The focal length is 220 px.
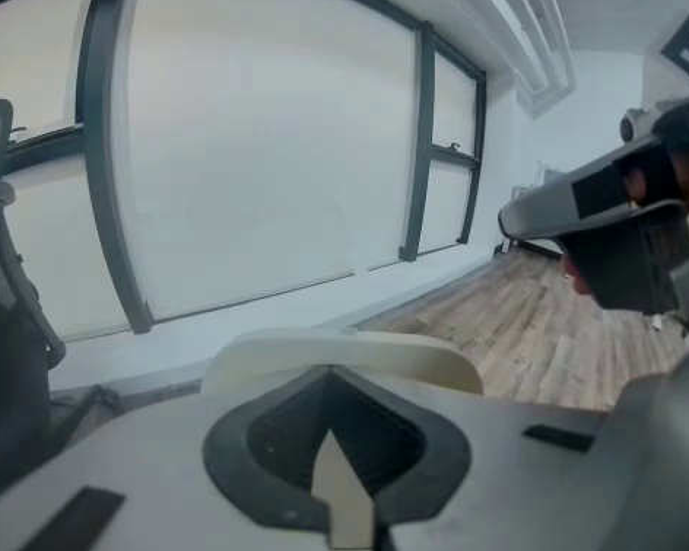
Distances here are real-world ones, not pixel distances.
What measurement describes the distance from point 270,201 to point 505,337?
4.386 feet

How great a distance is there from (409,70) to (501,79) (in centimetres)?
109.1

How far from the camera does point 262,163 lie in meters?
0.82

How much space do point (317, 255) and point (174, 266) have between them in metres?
0.70

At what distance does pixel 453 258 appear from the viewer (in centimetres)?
170.4

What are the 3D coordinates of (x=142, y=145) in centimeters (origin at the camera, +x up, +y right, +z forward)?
(46.6, -73.5, 52.7)

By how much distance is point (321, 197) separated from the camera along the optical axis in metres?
1.05

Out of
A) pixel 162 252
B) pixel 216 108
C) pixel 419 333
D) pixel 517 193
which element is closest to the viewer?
pixel 216 108

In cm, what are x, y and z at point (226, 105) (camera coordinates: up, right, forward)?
(66.2, -45.2, 63.9)

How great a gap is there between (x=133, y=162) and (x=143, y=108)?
0.21m

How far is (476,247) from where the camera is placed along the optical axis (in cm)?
199.8

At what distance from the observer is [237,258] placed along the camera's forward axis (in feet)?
3.04

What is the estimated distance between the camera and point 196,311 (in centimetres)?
90.3

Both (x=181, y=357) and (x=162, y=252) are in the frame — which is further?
(x=162, y=252)

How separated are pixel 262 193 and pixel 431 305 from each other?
1.09 m

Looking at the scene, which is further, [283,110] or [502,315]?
[502,315]

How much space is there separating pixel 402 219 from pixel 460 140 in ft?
3.05

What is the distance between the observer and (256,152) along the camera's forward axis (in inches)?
30.98

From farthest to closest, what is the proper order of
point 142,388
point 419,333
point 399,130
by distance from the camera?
point 399,130 > point 419,333 > point 142,388

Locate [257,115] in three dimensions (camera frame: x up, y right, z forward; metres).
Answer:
(0.656, -0.350, 0.723)

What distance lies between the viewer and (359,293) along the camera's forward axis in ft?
3.85

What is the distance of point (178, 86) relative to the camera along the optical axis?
1.656 ft

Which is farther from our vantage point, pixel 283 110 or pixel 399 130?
pixel 399 130
